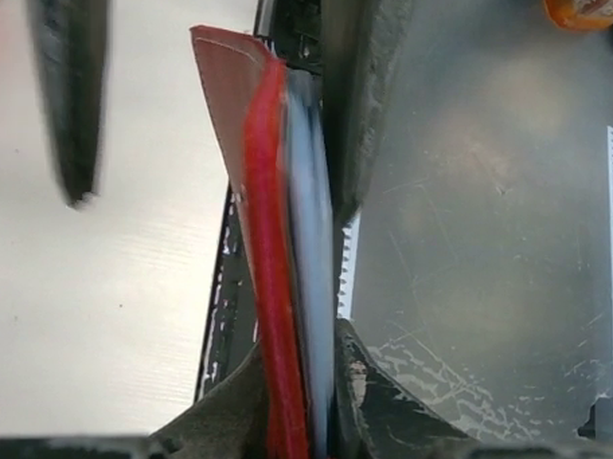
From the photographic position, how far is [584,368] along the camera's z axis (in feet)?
2.059

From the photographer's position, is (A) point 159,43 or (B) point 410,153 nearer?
(A) point 159,43

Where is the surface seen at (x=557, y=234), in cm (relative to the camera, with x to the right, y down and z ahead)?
(28.9, 0.6, 66.3)

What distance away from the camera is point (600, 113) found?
2.444 feet

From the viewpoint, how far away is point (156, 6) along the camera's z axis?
545 millimetres

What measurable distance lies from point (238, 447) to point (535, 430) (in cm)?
59.5

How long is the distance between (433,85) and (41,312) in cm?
45.7

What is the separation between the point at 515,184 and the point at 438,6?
0.226m

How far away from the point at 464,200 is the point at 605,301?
21.8 centimetres

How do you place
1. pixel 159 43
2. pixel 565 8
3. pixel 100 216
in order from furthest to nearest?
pixel 565 8, pixel 159 43, pixel 100 216

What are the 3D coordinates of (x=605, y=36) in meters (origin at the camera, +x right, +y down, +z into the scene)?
(0.407, -0.261, 0.790)

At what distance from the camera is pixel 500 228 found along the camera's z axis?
63.3cm

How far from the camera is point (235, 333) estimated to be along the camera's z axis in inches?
19.45

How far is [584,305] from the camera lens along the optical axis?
0.652 meters

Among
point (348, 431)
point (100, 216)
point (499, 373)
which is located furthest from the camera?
point (499, 373)

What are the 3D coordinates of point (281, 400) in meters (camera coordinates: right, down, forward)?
(-0.003, 0.024, 0.082)

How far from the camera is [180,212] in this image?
50.3 centimetres

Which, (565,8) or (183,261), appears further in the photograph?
(565,8)

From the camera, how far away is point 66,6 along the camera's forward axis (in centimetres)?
9.0

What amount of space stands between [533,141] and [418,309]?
26.9 cm

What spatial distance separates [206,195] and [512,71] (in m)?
0.416

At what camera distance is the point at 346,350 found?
0.116 m

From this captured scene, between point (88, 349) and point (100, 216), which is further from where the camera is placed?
point (100, 216)
